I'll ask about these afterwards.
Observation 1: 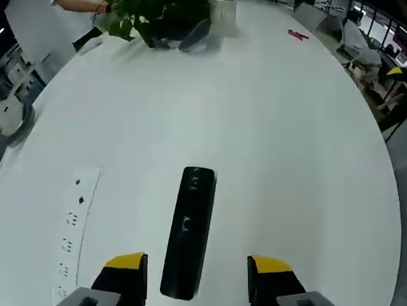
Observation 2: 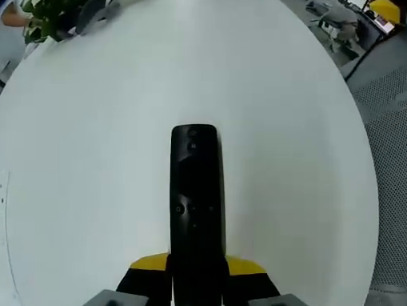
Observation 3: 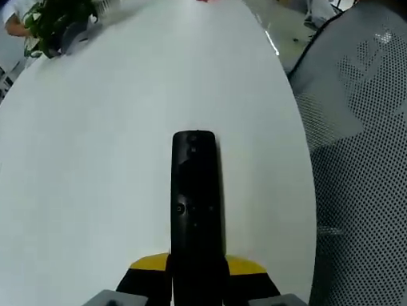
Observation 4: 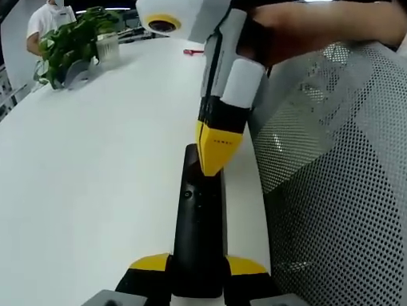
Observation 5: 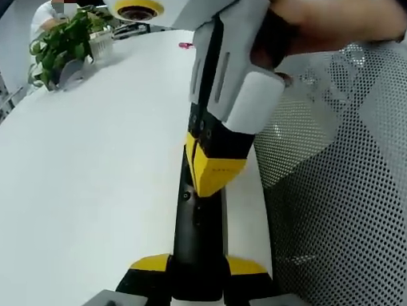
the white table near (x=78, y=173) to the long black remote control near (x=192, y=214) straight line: 156 mm
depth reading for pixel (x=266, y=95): 66 mm
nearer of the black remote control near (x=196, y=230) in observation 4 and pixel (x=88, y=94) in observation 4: The black remote control near (x=196, y=230) in observation 4
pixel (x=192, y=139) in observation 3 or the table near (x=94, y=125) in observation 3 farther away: The table near (x=94, y=125) in observation 3
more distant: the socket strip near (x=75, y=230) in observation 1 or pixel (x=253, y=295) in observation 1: The socket strip near (x=75, y=230) in observation 1
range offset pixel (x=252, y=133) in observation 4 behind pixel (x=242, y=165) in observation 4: 70 mm
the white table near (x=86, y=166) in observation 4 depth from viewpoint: 179 mm
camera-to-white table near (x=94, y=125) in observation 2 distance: 159 mm
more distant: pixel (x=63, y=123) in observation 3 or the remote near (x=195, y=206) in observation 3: Pixel (x=63, y=123) in observation 3
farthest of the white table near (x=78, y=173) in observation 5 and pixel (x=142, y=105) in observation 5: Pixel (x=142, y=105) in observation 5
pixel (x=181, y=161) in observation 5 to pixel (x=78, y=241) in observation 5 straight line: 141 mm
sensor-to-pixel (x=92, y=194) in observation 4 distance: 152 mm
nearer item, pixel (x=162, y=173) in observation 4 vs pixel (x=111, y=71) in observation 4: Pixel (x=162, y=173) in observation 4
